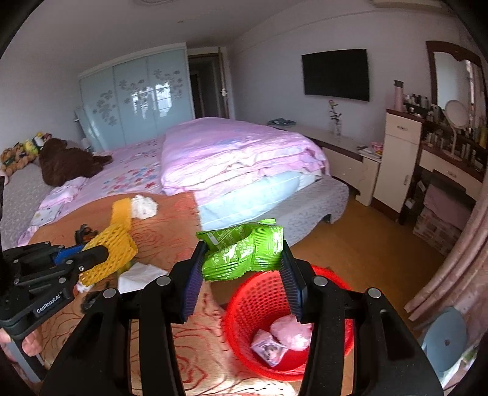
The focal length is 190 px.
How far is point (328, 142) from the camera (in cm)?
152.6
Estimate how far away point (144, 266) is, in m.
0.24
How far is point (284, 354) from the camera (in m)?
0.29
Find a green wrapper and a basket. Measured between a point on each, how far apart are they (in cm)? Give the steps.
Green wrapper: pixel (249, 246), depth ≈ 9.7 cm
Basket: pixel (258, 303), depth ≈ 32.0 cm
Gap across the image ≈ 17.4 cm
Depth gap = 32.0 − 9.7 = 22.3 cm
Total distance = √(gap across the image² + depth gap²) = √(17.4² + 22.3²) = 28.3 cm
